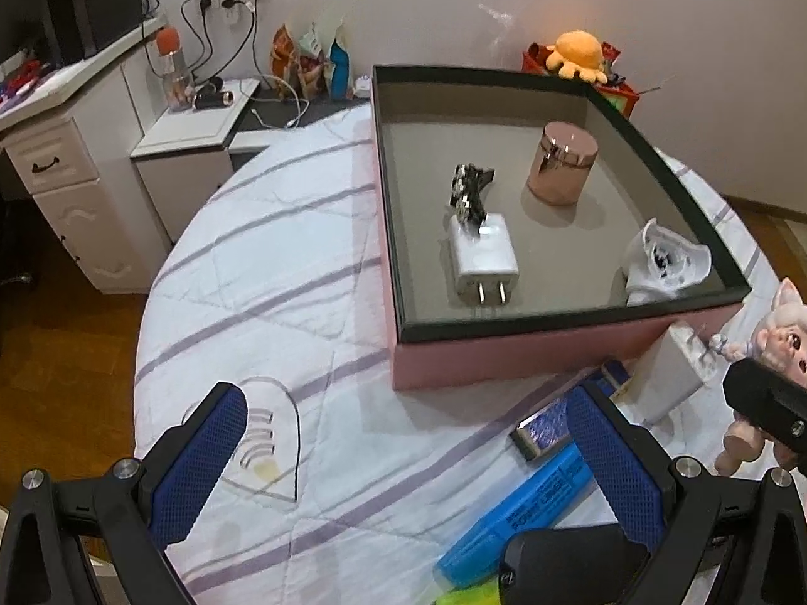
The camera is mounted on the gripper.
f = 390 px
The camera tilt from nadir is 35°.
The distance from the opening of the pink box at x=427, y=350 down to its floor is 0.052 metres.
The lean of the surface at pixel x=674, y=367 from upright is 19°.
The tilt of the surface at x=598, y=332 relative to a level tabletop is 85°.
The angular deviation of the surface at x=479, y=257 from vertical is 86°.
